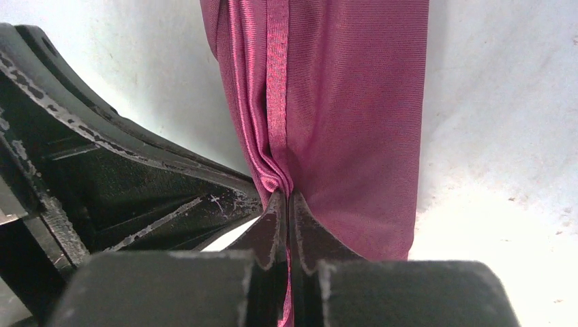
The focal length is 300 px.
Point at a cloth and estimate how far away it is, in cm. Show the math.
Position in the image: (322, 58)
Edges: (236, 130), (420, 130)
Apparent span = 420 − 236 = 184 px
True span ≈ 8.0 cm
Distance = focal length × true span ÷ apparent span = 300 × 8.0 ÷ 184 = 13.0 cm
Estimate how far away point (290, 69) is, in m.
0.123
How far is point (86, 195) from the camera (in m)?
0.107
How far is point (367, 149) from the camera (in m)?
0.125
